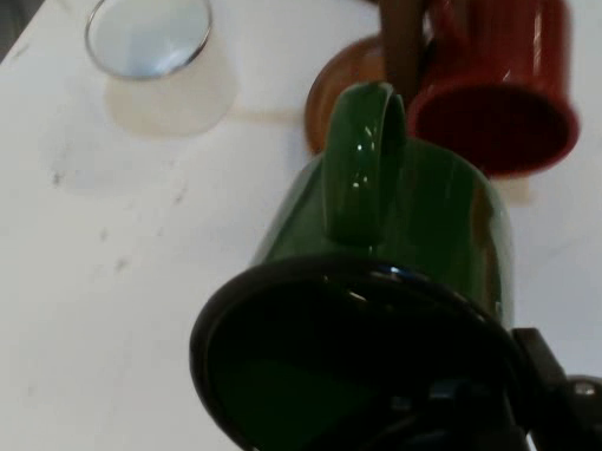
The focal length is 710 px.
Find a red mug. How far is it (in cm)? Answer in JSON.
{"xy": [491, 103], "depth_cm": 45.2}
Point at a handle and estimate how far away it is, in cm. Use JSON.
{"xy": [345, 181], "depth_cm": 14.7}
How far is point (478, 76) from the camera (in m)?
0.38
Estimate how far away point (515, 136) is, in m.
0.45
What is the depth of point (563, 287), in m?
0.47
